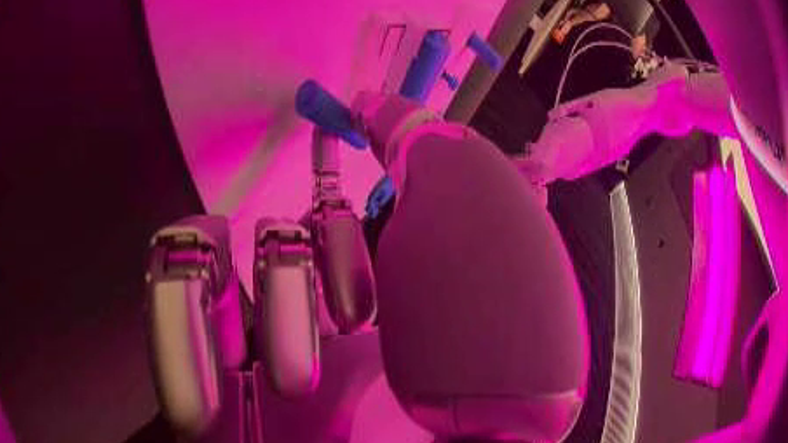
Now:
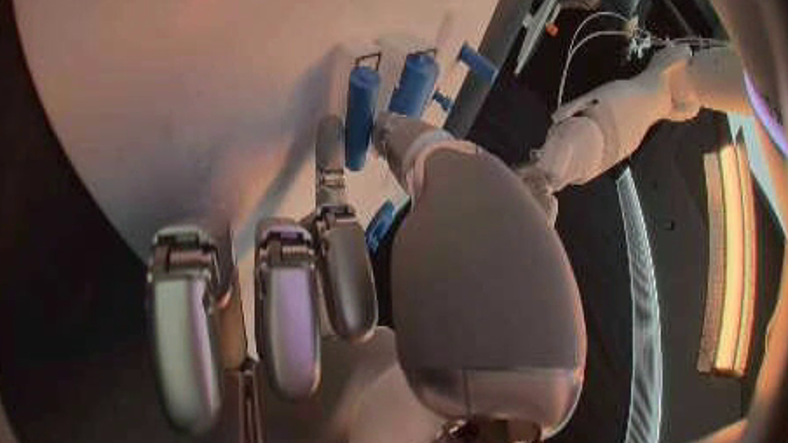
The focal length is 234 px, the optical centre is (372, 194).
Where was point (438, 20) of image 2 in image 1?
[452, 6]
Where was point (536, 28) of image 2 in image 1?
[543, 32]
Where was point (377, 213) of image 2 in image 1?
[378, 183]
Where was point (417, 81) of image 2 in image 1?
[432, 55]
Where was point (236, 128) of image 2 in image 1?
[284, 65]
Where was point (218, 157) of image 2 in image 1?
[265, 88]
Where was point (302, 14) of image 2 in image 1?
out of view
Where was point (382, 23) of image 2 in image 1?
[406, 1]
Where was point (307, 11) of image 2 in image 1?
out of view
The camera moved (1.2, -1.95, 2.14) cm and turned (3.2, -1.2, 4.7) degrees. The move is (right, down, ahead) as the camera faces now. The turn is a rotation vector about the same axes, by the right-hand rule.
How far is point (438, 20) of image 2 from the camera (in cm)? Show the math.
In image 1: (452, 6)
Lens distortion: too large to triangulate
Depth ≈ 16.3 cm
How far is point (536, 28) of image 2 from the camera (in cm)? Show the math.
In image 1: (543, 32)
Lens distortion: too large to triangulate
Depth ≈ 114.5 cm
